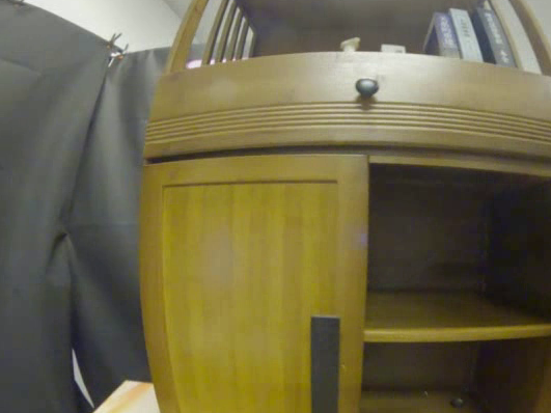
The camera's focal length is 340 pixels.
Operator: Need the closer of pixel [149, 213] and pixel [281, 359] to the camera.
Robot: pixel [281, 359]
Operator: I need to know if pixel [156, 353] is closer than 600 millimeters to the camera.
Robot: yep
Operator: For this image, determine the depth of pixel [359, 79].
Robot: 378 millimeters
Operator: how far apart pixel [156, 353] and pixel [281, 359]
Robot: 189 millimeters
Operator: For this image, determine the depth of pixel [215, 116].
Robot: 435 millimeters
